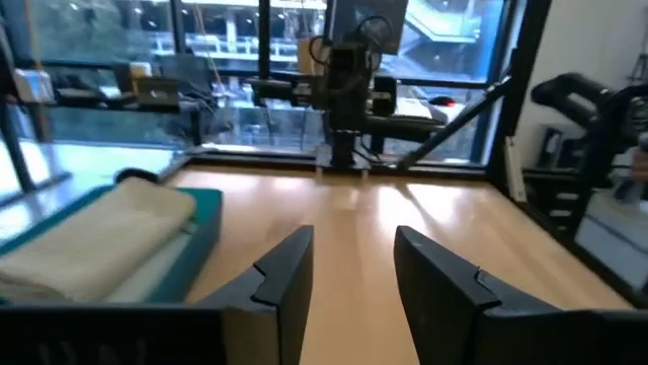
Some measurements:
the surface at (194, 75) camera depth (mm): 2693
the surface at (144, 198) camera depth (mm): 415
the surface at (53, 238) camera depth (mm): 312
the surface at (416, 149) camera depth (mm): 757
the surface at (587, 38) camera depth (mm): 2501
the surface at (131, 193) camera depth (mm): 414
